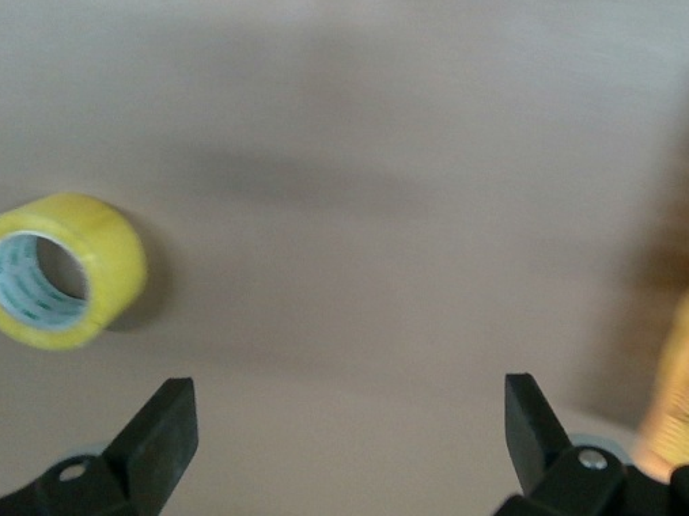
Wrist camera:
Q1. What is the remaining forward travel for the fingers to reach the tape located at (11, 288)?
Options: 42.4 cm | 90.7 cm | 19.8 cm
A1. 19.8 cm

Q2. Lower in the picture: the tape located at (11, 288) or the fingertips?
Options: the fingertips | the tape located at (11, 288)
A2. the fingertips

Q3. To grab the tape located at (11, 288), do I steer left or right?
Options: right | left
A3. left

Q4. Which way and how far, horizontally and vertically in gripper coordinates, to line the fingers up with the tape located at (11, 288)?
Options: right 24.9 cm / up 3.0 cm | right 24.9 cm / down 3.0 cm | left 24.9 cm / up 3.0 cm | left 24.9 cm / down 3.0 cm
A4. left 24.9 cm / down 3.0 cm

